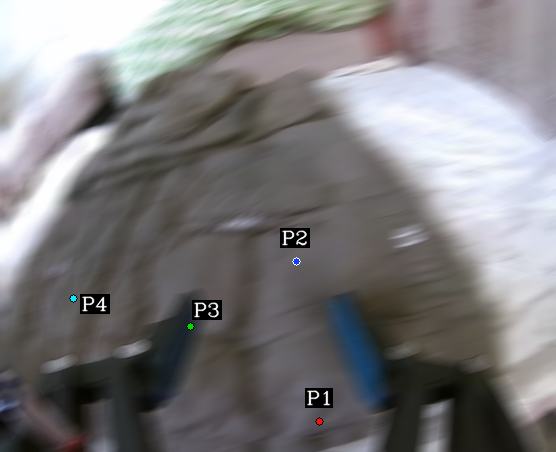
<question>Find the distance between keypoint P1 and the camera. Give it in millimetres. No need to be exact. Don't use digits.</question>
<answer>One hundred two millimetres</answer>
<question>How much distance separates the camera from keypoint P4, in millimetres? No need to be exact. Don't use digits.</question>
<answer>One hundred ninety-one millimetres</answer>
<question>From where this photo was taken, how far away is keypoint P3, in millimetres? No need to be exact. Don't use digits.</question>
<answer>Ninety-five millimetres</answer>
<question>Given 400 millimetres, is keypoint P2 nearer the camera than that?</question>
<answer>Yes</answer>
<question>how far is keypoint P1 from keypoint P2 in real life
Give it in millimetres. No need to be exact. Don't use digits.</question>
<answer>One hundred one millimetres</answer>
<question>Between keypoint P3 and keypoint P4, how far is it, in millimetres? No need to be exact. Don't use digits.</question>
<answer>One hundred eighty-seven millimetres</answer>
